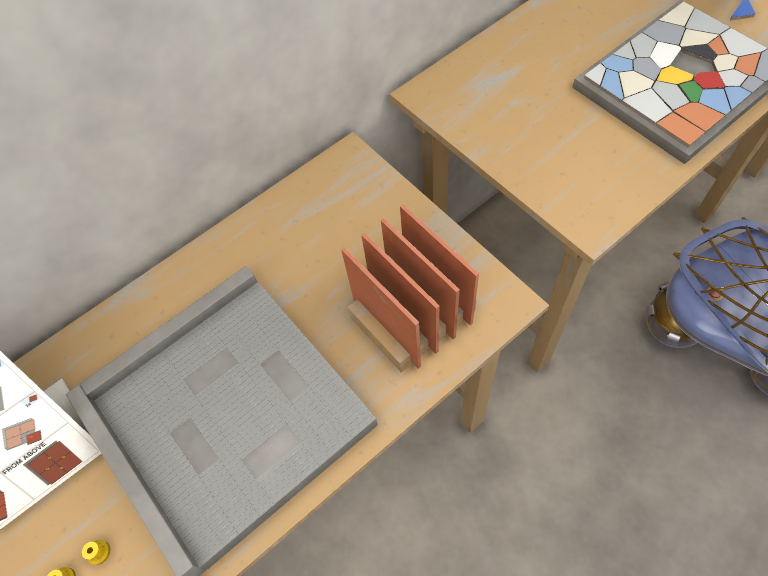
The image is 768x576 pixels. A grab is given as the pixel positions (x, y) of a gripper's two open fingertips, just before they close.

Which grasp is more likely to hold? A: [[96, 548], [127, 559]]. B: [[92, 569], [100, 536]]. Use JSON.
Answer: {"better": "B", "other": "finger_hits_object"}

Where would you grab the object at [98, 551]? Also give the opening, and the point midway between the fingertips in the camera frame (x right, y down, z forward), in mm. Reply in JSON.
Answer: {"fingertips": [[93, 568], [104, 537]], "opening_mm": 51, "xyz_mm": [-497, 462, 1093]}

